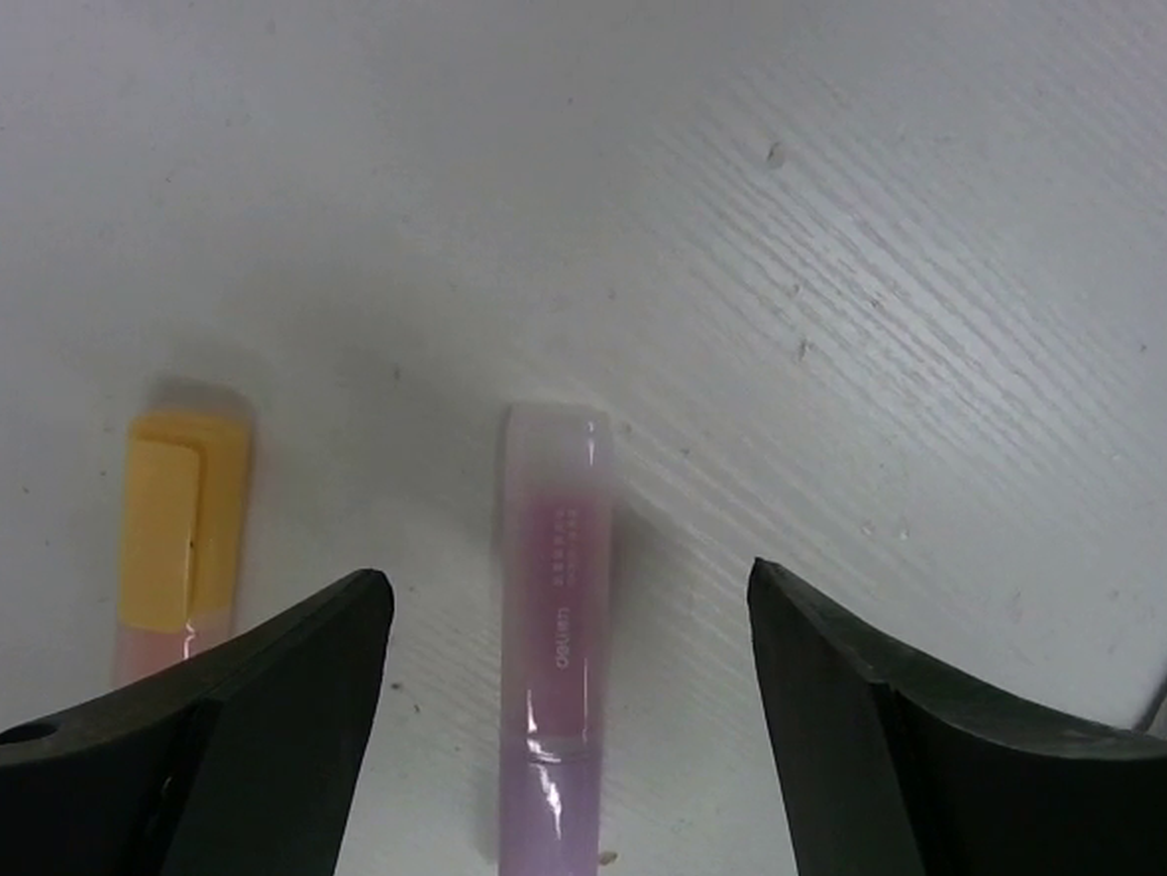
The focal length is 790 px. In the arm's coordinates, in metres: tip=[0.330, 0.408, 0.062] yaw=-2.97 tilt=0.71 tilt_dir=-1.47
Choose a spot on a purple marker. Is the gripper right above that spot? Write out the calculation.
Purple marker: at (555, 676)
Where the gripper would land: (566, 550)
Error right in the image ≈ -0.002 m
Error up in the image ≈ -0.029 m
Image right, in the arm's axes = (cos(yaw), sin(yaw)) = (cos(-2.97), sin(-2.97)) = (-0.985, -0.171)
Image up, in the arm's axes = (-sin(yaw), cos(yaw)) = (0.171, -0.985)
Move = error right × image right + error up × image up = -0.002 × (-0.985, -0.171) + (-0.029) × (0.171, -0.985) = (-0.003, 0.029) m
New position = tip + move = (0.330, 0.408) + (-0.003, 0.029) = (0.327, 0.437) m
Distance to move = √((-0.003)² + 0.029²) = 0.029 m
Lined up (within 0.02 m)? 0.029 ≥ 0.02, so no
